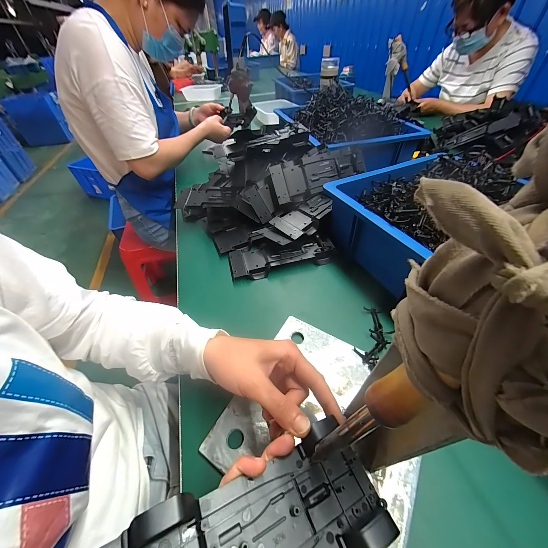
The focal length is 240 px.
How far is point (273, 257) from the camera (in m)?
0.430
